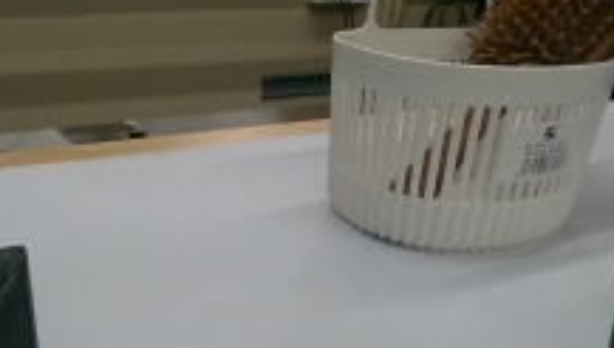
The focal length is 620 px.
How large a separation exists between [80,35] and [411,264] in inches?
49.15

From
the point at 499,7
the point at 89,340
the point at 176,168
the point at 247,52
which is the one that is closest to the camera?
the point at 89,340

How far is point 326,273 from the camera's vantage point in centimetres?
31.1

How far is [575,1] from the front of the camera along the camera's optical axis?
0.373m

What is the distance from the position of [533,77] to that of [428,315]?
0.121 metres

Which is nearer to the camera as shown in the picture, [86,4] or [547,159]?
[547,159]

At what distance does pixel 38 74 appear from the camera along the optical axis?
136.3cm

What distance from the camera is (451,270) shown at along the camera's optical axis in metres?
0.322

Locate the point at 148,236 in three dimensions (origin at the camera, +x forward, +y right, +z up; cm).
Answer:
(33.5, -8.8, -3.5)

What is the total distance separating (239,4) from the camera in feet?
5.041

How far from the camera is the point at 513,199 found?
32.6cm

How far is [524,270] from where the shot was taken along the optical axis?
1.073ft

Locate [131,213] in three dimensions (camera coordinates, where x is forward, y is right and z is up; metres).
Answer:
(0.359, -0.105, -0.024)

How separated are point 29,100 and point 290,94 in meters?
0.670

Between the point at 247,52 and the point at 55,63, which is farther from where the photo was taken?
the point at 247,52

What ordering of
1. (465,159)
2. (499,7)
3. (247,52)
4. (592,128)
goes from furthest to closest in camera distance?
1. (247,52)
2. (499,7)
3. (592,128)
4. (465,159)

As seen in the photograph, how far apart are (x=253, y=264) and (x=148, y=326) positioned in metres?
0.073

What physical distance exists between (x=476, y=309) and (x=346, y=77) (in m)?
0.135

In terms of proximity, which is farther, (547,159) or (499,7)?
(499,7)

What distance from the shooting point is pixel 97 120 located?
147.0 cm

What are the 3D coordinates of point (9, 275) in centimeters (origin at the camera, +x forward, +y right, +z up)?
(8.0, -4.1, -1.4)

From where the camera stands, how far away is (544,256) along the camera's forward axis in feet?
1.123

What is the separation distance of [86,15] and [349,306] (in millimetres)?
1272
